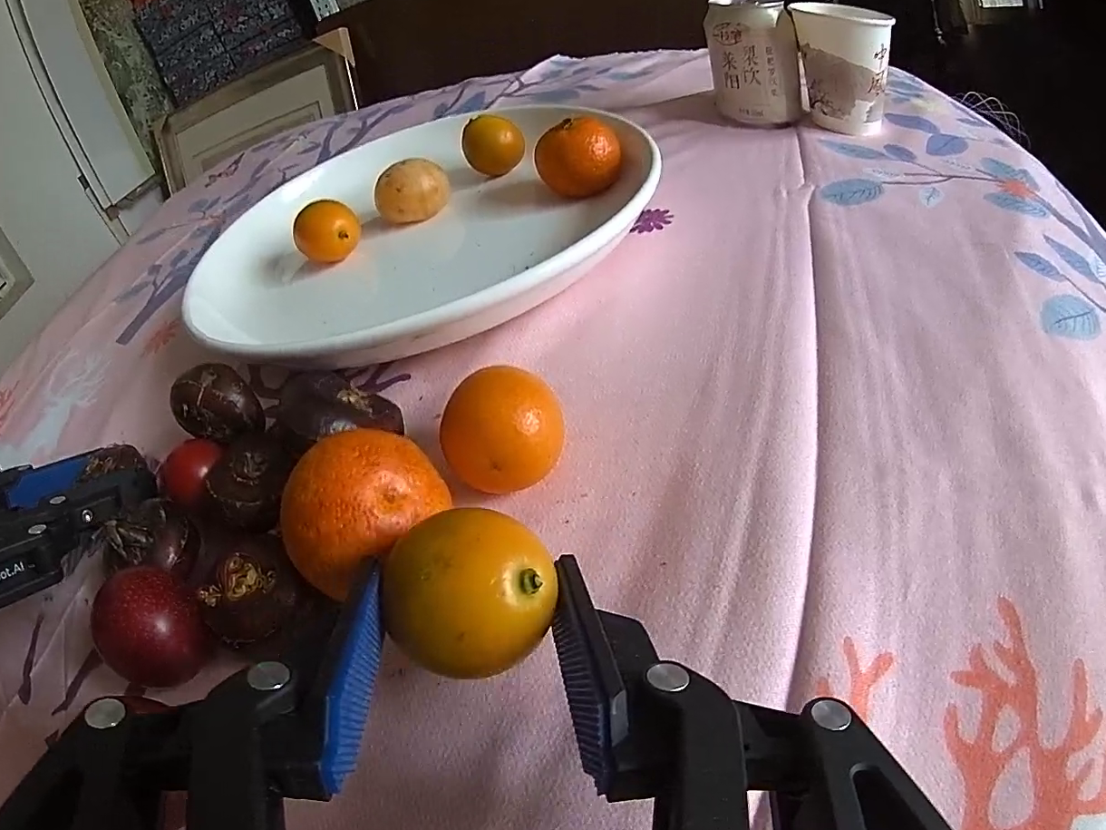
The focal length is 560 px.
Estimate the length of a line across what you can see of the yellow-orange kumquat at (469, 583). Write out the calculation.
True size ≈ 3.5 cm
Edge pixels: (469, 507), (469, 678)
Size in pixels = 678 − 507 = 171 px
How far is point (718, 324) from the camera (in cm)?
18.7
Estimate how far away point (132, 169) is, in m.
1.237
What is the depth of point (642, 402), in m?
0.176
